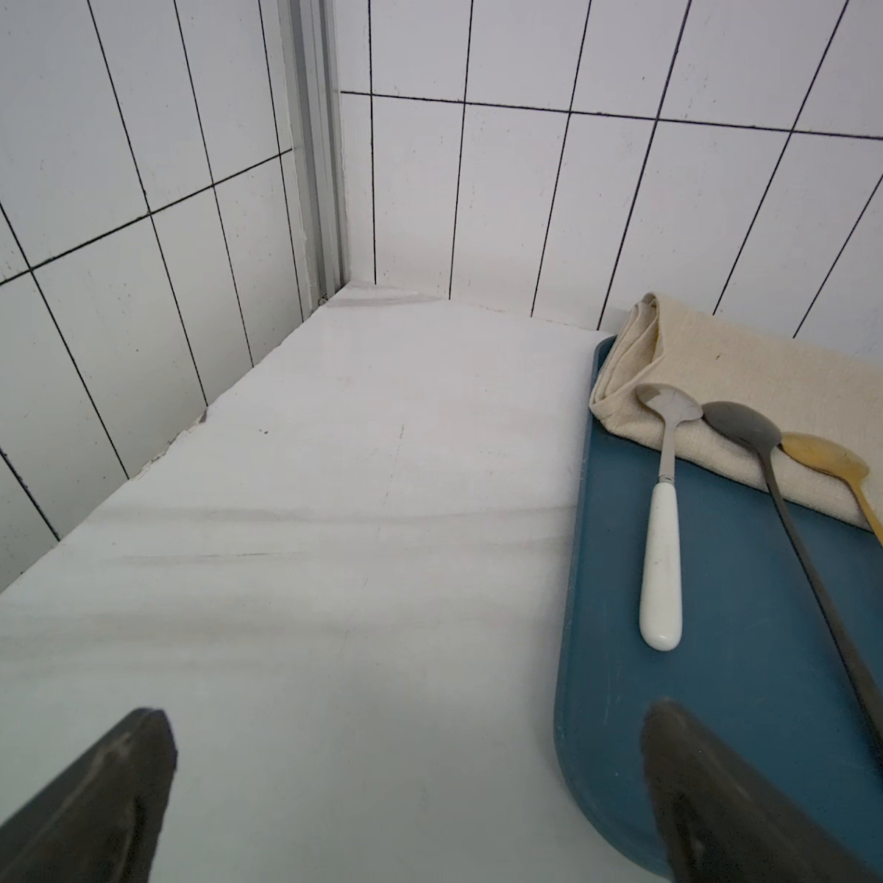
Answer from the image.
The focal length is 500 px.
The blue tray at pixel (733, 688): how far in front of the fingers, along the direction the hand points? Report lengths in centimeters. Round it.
7 cm.
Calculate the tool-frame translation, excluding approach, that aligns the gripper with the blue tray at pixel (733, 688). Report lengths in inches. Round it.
5 in right and 3 in down.
